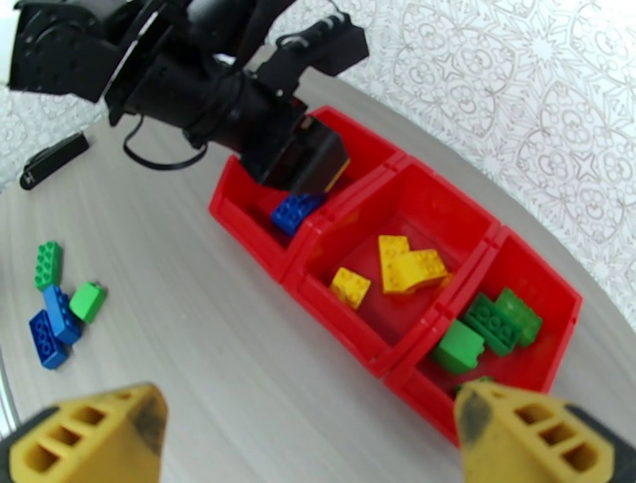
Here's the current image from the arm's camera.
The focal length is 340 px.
Operator: To guard the green lego near <458, 351> against a sideways collision with the blue lego near <296, 206>, on which side of the green lego near <458, 351> should a bumper go, right or left?
Robot: Left.
Operator: If the robot collected items in top-down order as shown in the photo, which of the long green studded plastic brick near <49, 252> or the blue brick near <64, 326> would be collected later?
Robot: The blue brick.
Operator: Plotting raw top-origin pixel (x, y) centers on a standard y-up chart, which point sits nearer the chart's top, the blue brick near <64, 326> or the blue lego near <296, 206>?
Robot: The blue brick.
Operator: If the robot finishes with the long green studded plastic brick near <49, 252> and moves on to the green lego near <458, 351>, is its sideways motion in the image to the right or left?
Robot: Right.
Operator: A hand sweeping in sideways from the right side of the frame would come level with which one first, the blue lego near <296, 206> or the long green studded plastic brick near <49, 252>?
Robot: The blue lego.
